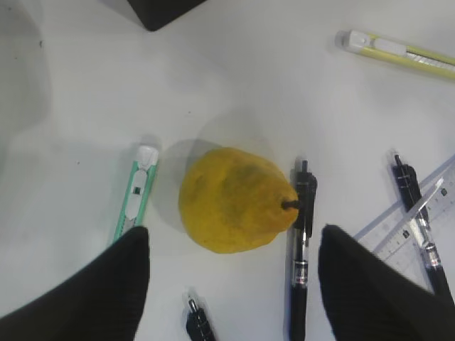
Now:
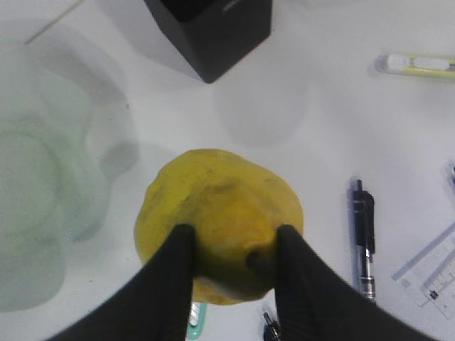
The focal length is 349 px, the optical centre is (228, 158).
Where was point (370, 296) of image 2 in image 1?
[302, 281]
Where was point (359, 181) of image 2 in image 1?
[305, 162]
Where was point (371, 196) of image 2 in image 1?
[315, 178]
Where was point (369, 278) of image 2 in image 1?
[303, 262]
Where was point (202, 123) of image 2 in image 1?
[139, 78]
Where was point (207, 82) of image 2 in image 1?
[149, 30]
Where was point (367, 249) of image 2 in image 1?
[304, 233]
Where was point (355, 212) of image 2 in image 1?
[297, 194]
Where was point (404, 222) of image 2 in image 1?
[342, 207]
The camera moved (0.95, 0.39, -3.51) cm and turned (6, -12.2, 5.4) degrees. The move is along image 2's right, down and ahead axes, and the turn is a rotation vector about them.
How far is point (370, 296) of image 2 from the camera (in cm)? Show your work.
In image 1: (302, 281)
Lens distortion: small
With the camera's turn undone = (302, 281) rotated by (-6, 12.2, -5.4) degrees = (405, 323)
Shift in x = 405 - 370 = 35 px
Pixels from centre = 405 - 228 = 177 px
Depth = (focal length · move right - pixels from centre · move ahead) / shift = (349 · 0.95 - 177 · (-3.51)) / 35 = (331.55 - (-621.27)) / 35 = 952.82 / 35 = 27.2 cm
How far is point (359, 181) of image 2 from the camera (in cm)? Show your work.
In image 1: (305, 162)
Lens distortion: small
With the camera's turn undone = (305, 162) rotated by (-6, 12.2, -5.4) degrees = (391, 189)
Shift in x = 391 - 359 = 32 px
Pixels from centre = 391 - 228 = 163 px
Depth = (focal length · move right - pixels from centre · move ahead) / shift = (349 · 0.95 - 163 · (-3.51)) / 32 = (331.55 - (-572.13)) / 32 = 903.68 / 32 = 28.2 cm
